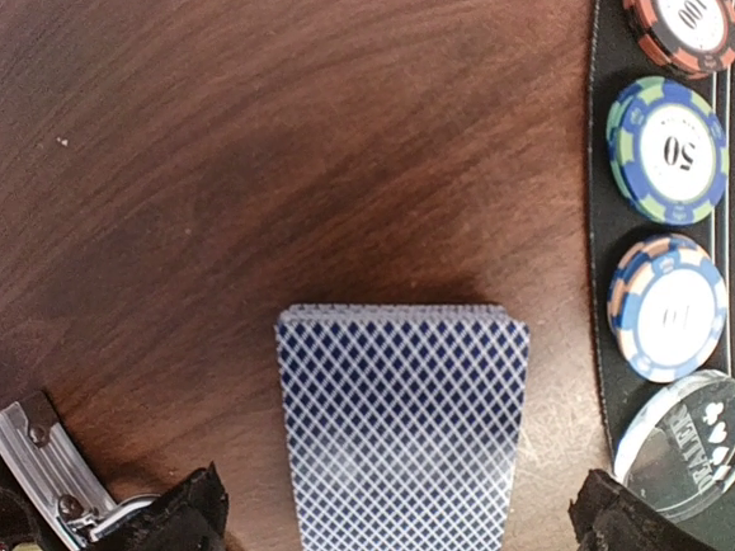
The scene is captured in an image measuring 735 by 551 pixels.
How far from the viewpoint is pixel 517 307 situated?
0.116 m

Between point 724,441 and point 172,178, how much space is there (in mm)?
209

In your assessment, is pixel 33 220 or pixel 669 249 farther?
pixel 33 220

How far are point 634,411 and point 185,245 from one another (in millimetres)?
151

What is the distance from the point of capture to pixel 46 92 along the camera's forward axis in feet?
0.381

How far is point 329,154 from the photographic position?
0.371 ft

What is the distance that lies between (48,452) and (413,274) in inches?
5.90

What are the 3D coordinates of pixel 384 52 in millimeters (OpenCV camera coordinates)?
(4, -61, 107)

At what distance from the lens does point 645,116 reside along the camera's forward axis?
9.1 cm

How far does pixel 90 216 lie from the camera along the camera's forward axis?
0.122 m

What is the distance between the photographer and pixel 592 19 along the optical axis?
0.100 meters

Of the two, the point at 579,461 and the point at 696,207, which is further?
the point at 579,461

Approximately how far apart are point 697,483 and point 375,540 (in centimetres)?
11.9

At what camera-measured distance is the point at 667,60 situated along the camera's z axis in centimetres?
9.1

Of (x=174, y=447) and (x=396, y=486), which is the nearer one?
(x=396, y=486)

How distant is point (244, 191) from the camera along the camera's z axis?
4.59 inches

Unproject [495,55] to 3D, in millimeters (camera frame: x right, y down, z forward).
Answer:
(35, -62, 105)

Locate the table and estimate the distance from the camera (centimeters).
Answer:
[231,152], 11.5 centimeters
